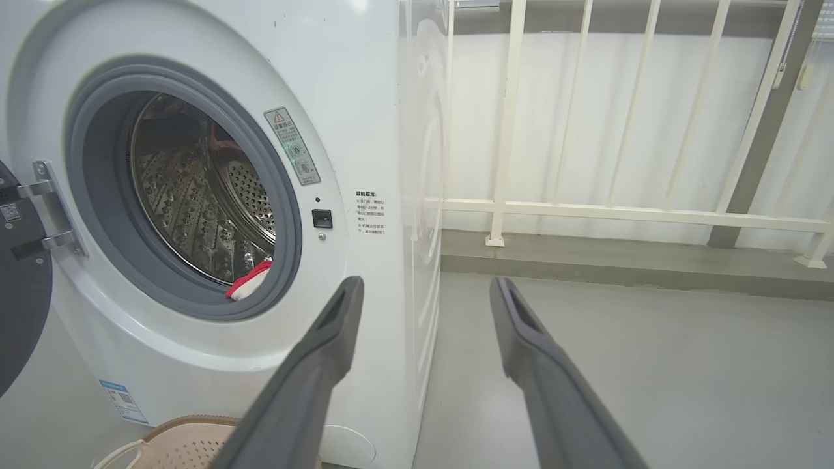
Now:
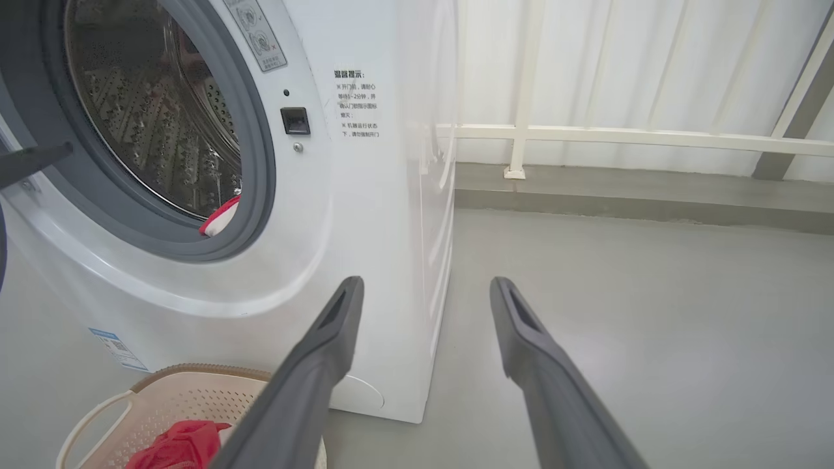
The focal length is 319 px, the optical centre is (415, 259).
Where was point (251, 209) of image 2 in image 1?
[277, 279]
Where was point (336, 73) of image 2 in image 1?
[357, 192]
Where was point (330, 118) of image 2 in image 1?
[349, 220]
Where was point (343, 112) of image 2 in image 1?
[359, 217]
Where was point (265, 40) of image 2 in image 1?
[306, 165]
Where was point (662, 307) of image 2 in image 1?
[630, 366]
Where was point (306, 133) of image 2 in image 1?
[329, 227]
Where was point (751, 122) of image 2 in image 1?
[697, 200]
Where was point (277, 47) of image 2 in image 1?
[314, 171]
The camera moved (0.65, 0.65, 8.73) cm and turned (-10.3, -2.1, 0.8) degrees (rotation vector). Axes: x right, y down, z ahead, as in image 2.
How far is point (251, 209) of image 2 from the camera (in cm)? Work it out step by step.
In image 1: (277, 279)
Lens distortion: small
With the camera's turn undone = (277, 279) rotated by (10.3, 2.1, -0.8) degrees = (290, 223)
Disparity in x = 290 - 251 = 39 px
Pixels from centre = 290 - 415 = -125 px
Depth = (focal length * move right - pixels from centre * move ahead) / disparity = (319 * 0.65 - (-125) * 8.73) / 39 = (207.35 - (-1091.25)) / 39 = 1298.6 / 39 = 33.3 cm
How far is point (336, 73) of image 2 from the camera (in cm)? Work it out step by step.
In image 1: (357, 192)
Lens distortion: small
With the camera's turn undone = (357, 192) rotated by (10.3, 2.1, -0.8) degrees = (365, 131)
Disparity in y = 131 - 73 = 58 px
Pixels from centre = 131 - 259 = -128 px
Depth = (focal length * move down - pixels from centre * move ahead) / disparity = (319 * 0.65 - (-128) * 8.73) / 58 = (207.35 - (-1117.44)) / 58 = 1324.79 / 58 = 22.8 cm
